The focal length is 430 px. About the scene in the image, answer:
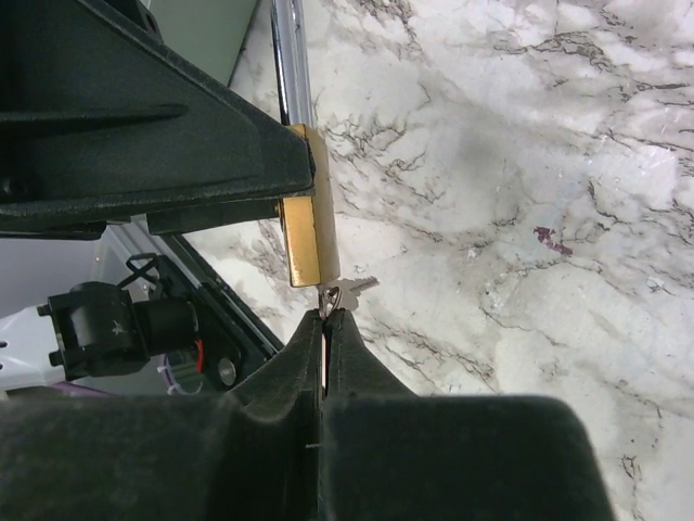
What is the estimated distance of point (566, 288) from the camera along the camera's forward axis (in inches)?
9.67

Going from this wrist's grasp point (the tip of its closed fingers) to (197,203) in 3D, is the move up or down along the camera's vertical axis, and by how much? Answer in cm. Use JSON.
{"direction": "up", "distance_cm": 3.5}

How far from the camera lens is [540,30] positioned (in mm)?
244

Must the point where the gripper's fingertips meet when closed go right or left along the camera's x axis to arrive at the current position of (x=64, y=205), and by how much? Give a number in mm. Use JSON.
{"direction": "left", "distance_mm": 63}

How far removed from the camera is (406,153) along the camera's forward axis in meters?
0.308

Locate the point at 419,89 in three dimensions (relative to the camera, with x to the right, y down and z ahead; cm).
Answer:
(4.8, -12.2, 29.7)

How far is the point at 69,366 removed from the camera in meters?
0.375

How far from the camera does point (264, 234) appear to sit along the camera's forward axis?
41.5 cm

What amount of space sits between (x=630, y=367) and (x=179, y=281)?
45.7 cm

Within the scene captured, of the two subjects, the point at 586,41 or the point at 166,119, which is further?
the point at 586,41

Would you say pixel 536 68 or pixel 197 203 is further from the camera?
pixel 536 68

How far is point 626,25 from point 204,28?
317mm

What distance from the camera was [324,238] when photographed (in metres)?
0.121

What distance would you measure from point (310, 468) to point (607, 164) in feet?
0.772

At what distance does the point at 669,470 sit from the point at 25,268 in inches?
30.68

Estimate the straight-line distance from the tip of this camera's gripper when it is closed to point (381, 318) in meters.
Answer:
0.187

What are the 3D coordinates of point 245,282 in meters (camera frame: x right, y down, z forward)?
(-0.108, 0.020, 0.440)

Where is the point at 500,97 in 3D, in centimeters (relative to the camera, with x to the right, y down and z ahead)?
(9.3, -10.3, 26.1)

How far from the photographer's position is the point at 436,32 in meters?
0.285

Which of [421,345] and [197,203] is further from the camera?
[421,345]

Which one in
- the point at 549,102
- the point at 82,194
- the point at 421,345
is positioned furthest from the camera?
the point at 421,345

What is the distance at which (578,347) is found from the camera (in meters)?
0.244

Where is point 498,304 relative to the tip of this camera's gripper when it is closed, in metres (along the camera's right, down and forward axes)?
(0.101, 0.007, 0.123)

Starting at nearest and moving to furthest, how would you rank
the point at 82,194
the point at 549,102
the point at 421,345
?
the point at 82,194 < the point at 549,102 < the point at 421,345

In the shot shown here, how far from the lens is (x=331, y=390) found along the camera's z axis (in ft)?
0.259

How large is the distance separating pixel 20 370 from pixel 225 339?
17.8 cm

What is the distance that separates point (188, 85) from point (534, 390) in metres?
0.251
